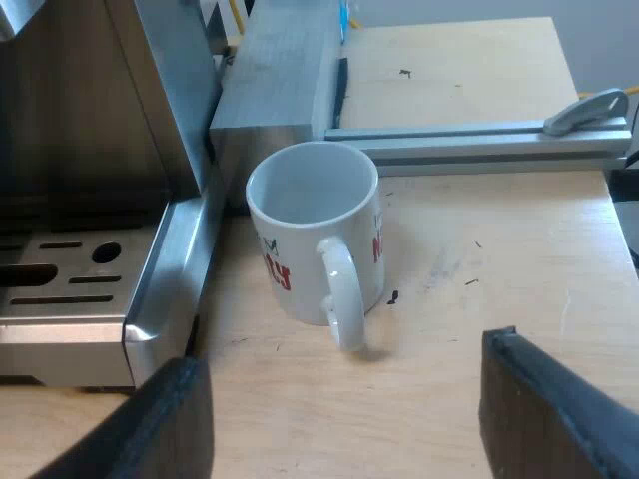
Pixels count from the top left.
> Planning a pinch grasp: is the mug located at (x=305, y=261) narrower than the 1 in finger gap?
No
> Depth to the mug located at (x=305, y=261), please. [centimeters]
36.2 cm
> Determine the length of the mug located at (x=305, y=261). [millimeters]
122 mm
